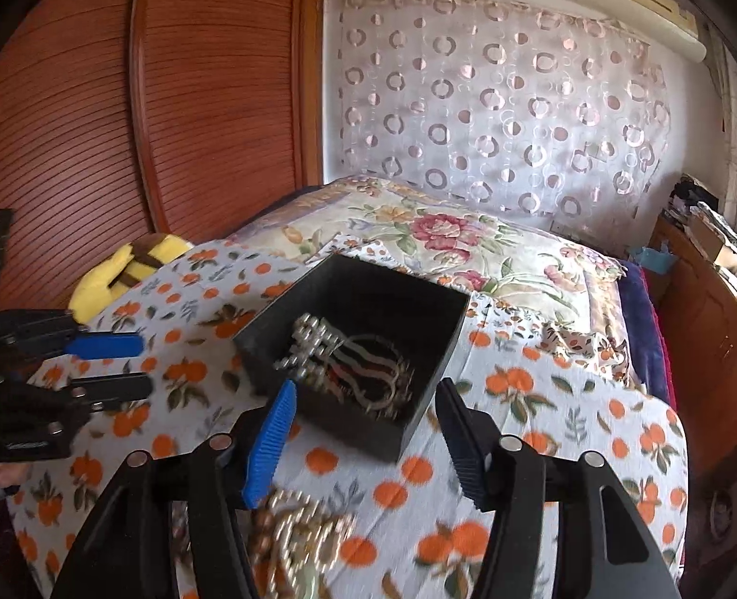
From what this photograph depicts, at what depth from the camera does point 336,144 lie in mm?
2097

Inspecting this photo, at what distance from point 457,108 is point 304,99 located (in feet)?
3.40

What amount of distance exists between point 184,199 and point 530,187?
6.228ft

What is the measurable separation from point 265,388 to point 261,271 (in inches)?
7.26

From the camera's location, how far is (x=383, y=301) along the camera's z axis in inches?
10.27

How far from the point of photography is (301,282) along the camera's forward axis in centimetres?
23.5

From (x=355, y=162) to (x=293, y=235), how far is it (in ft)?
4.91

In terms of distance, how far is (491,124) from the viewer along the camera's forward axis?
153.3cm

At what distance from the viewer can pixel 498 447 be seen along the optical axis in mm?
70

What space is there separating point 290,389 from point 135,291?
35.9 centimetres

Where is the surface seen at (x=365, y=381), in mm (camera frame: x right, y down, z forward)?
(-2, 59, 209)

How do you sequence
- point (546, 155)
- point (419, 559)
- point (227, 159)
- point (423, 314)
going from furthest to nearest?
point (546, 155) > point (227, 159) > point (423, 314) > point (419, 559)

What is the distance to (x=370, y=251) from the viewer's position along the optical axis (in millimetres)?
892

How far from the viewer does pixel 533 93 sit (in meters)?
1.28

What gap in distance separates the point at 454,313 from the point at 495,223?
106.5cm

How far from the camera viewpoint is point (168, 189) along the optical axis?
0.72m

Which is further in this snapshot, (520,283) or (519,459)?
(520,283)

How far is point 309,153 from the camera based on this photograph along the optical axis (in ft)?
4.09

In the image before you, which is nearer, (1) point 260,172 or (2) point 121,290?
(2) point 121,290

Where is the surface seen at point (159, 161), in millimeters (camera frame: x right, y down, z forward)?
(-612, -414, 652)

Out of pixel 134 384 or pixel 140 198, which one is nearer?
pixel 134 384

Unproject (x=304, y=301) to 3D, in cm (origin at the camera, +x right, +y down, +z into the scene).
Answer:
(-5.3, 0.1, 24.5)

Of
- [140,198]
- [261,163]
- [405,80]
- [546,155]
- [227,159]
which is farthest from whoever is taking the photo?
[405,80]
